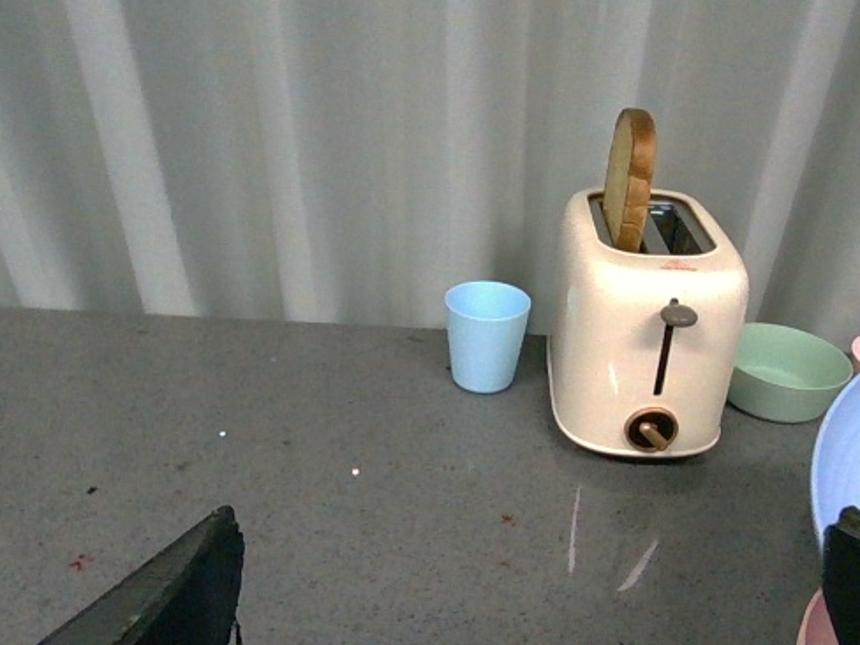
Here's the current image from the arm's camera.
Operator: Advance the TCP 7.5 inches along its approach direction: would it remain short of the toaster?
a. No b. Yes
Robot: b. Yes
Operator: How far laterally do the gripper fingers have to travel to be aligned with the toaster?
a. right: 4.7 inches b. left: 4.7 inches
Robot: a. right: 4.7 inches
